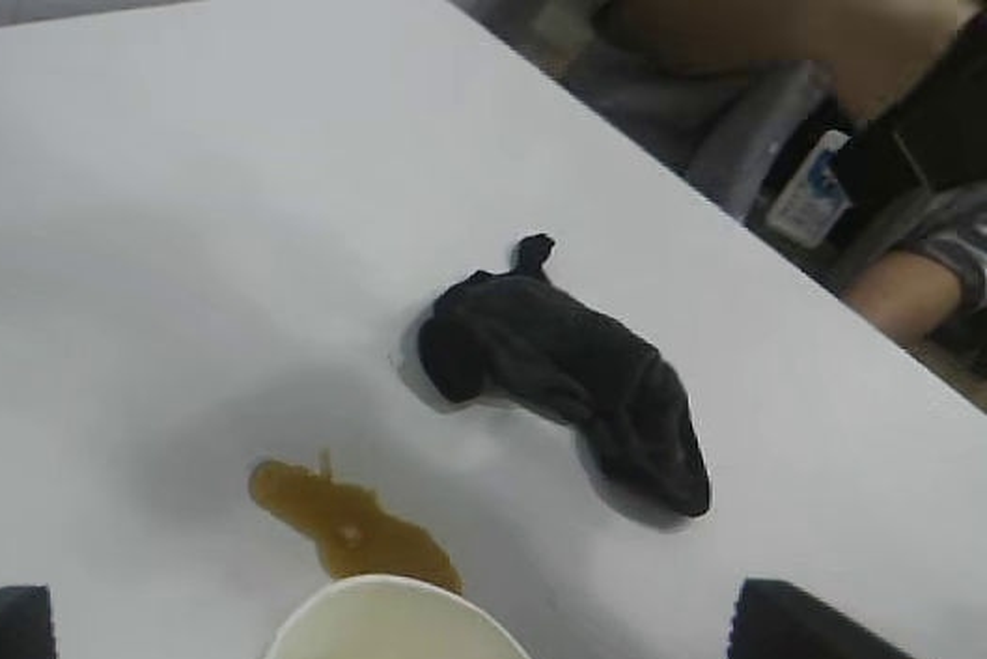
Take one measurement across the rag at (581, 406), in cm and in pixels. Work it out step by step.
Actual span ≈ 13.8 cm
Edges: (462, 283), (689, 518)
Apparent span = sqrt((689 - 462)^2 + (518 - 283)^2) = 327 px
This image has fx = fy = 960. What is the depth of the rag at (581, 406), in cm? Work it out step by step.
Depth = focal length * actual span / apparent span = 960 * 13.8 / 327 = 40.5 cm
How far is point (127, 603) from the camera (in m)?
0.26
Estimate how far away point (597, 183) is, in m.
0.61
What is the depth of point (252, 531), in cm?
29.6
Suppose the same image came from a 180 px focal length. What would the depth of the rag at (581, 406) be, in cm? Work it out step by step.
Depth = focal length * actual span / apparent span = 180 * 13.8 / 327 = 7.6 cm
